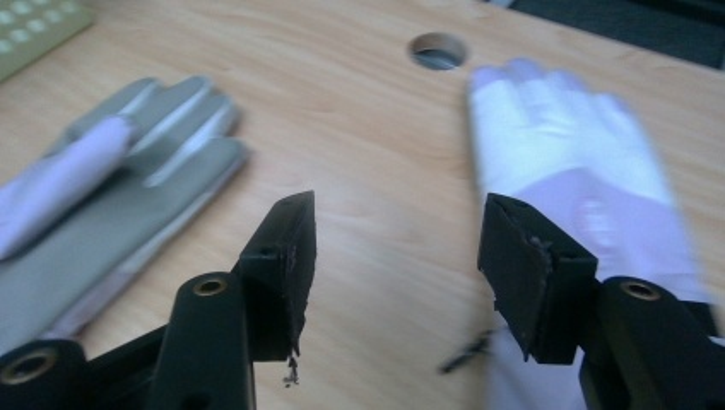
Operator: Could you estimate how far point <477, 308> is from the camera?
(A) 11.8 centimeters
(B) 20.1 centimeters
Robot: (B)
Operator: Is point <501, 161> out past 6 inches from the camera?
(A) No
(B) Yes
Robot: (B)
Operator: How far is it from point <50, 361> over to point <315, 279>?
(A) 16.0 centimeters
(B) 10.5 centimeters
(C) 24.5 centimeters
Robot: (A)
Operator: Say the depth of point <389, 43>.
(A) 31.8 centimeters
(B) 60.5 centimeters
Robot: (A)
